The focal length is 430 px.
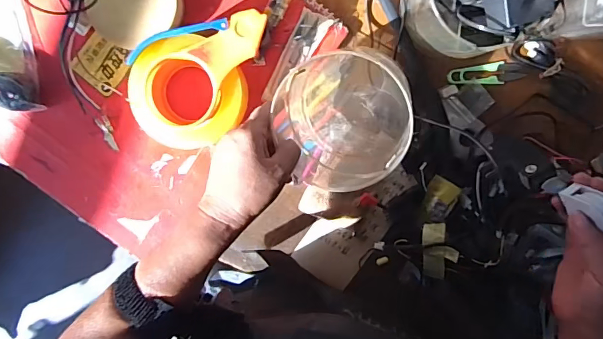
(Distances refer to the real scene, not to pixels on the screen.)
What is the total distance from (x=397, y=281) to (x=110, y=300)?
334 millimetres

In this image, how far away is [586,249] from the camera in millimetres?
330

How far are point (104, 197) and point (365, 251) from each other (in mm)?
329

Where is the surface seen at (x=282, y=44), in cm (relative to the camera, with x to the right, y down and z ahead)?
(-2.2, -14.4, 49.9)

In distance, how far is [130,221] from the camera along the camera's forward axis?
525 millimetres

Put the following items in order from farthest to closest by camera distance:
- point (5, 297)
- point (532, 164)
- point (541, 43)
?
point (5, 297), point (541, 43), point (532, 164)

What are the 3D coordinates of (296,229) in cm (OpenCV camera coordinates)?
(-0.6, 7.6, 53.5)

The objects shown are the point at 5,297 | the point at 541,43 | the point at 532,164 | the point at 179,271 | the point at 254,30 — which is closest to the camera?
the point at 179,271

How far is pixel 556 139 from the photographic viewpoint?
0.52 metres

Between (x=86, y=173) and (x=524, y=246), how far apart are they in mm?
530

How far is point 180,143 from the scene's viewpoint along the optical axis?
18.15 inches

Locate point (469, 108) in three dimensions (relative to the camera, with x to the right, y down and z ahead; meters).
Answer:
(0.202, -0.073, 0.510)

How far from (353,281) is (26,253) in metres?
1.38

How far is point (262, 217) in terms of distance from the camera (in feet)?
1.74

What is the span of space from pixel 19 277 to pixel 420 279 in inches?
58.31

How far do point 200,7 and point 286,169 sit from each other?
0.813 feet

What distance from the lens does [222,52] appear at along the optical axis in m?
0.44

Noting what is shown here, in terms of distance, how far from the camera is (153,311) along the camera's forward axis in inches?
13.05

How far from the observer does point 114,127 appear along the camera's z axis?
512mm

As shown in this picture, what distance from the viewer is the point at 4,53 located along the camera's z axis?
49.9 cm

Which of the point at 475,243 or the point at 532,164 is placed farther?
the point at 475,243

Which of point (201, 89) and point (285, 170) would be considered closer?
point (285, 170)

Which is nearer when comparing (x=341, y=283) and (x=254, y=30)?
(x=254, y=30)
